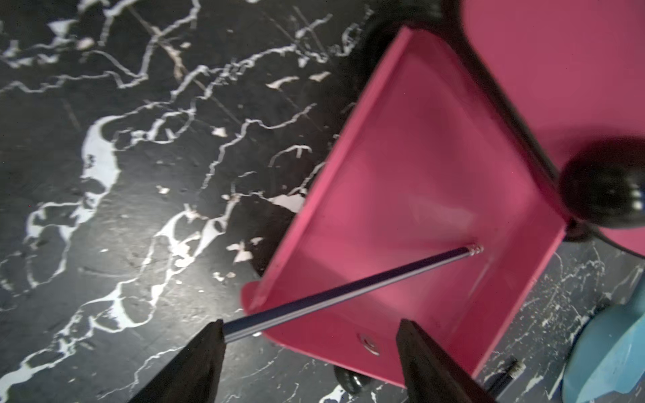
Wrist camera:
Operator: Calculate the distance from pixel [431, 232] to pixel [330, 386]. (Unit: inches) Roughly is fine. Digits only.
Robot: 5
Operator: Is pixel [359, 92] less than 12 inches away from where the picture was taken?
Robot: yes
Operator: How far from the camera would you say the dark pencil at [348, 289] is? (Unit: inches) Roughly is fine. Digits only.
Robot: 5
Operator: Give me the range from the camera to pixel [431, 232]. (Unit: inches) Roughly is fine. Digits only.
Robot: 7
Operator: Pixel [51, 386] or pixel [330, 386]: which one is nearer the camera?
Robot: pixel [51, 386]
